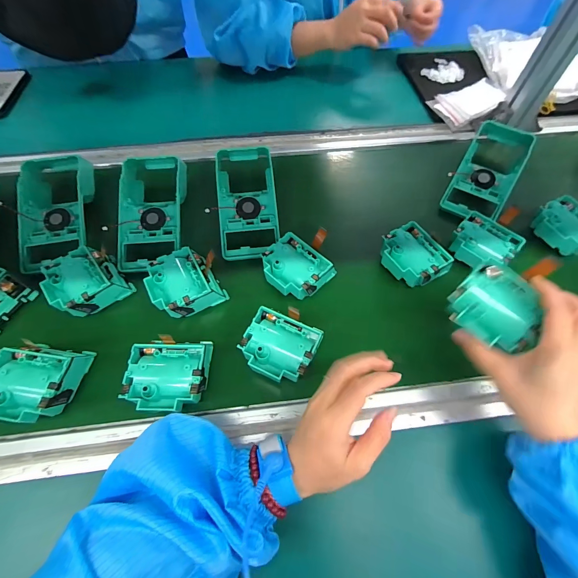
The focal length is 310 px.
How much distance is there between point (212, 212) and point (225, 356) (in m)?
0.193

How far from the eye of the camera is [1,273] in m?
0.365

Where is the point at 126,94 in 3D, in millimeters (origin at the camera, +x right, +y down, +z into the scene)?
(-355, -426, 673)

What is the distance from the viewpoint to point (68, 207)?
0.446 meters

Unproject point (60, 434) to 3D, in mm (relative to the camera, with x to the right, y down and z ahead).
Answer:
(-236, 149, 318)

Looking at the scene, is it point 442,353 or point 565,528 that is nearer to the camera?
point 565,528

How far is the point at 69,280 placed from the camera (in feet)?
1.209

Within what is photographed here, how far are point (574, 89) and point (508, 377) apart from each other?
64.7 cm

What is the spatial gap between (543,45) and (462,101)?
0.416 feet

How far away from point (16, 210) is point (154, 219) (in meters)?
0.179

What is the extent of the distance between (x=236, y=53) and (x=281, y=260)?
0.486 metres

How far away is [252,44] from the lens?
57.8 cm

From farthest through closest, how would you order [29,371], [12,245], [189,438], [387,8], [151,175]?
1. [387,8]
2. [151,175]
3. [12,245]
4. [29,371]
5. [189,438]

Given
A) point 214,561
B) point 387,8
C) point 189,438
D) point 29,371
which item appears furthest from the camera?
point 387,8

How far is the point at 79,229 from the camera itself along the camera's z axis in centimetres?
42.1

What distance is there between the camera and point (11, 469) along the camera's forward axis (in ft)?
1.001

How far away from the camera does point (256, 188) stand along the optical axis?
0.496 m

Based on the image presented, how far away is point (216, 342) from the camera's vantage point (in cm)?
38.7

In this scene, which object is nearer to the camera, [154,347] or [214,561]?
[214,561]

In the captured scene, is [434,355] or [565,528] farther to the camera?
[434,355]

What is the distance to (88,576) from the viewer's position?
20.8 cm

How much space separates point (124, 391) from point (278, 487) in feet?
0.560

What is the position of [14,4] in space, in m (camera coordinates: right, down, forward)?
(-0.404, -0.418, 0.454)
